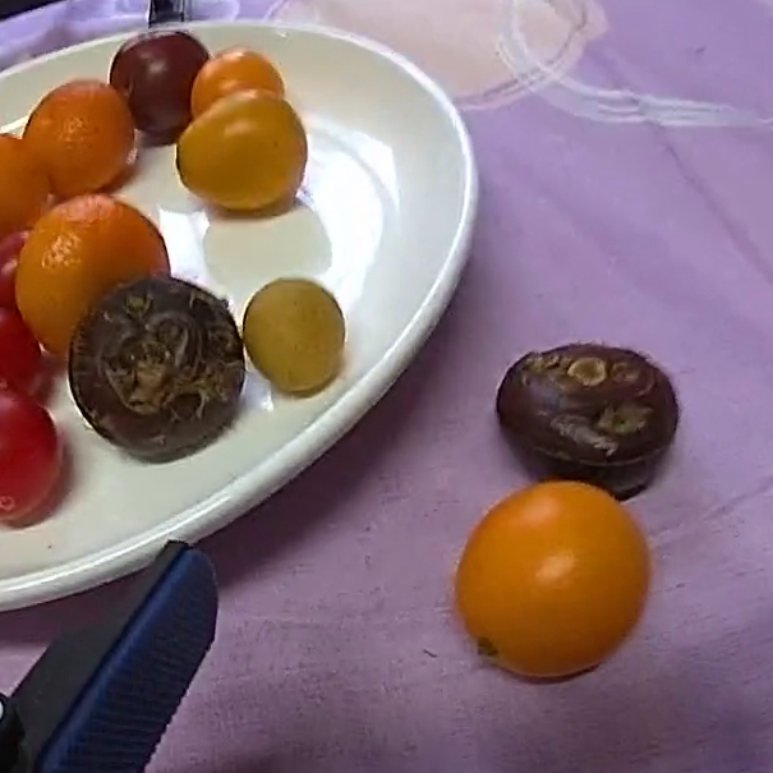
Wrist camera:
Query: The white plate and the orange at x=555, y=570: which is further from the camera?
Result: the white plate
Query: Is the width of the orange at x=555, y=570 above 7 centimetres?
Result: nope
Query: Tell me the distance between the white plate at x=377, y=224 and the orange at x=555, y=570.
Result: approx. 13.1 centimetres
